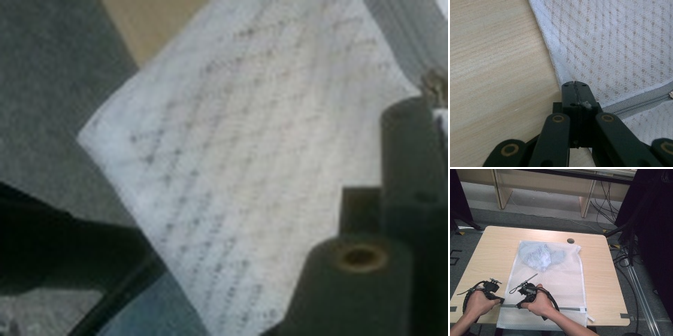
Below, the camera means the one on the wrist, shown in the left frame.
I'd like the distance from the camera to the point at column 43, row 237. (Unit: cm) around 39.3 cm
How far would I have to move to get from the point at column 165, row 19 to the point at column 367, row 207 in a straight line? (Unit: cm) around 11.8 cm
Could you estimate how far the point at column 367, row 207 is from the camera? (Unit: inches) around 3.4 in
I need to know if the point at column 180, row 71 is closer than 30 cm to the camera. yes
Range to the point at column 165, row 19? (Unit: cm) around 18.9 cm
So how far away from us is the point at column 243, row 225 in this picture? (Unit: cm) around 16.4 cm
